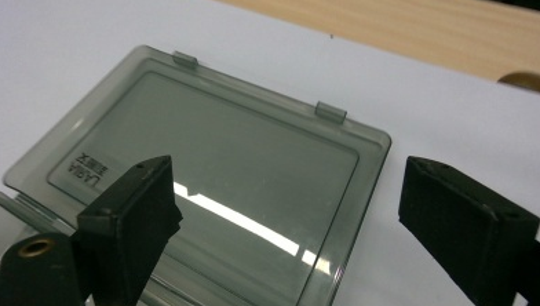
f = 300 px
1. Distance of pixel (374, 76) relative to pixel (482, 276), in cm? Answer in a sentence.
Taking depth into account, pixel (482, 276) and pixel (374, 76) are 17.0 centimeters apart.
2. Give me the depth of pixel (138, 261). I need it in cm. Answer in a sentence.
From where the picture was taken, pixel (138, 261) is about 7.0 centimeters away.
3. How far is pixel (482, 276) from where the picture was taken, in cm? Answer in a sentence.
Seen from the camera, pixel (482, 276) lies at a depth of 6.8 centimeters.
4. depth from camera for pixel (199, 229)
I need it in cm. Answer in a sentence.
Along the camera's viewing axis, pixel (199, 229) is 18.3 centimeters out.
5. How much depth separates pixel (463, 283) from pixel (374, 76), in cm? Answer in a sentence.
The range offset of pixel (374, 76) beyond pixel (463, 283) is 14.1 centimeters.
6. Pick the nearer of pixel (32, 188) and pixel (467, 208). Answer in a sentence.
Weighing pixel (32, 188) against pixel (467, 208) for camera distance, the nearer is pixel (467, 208).
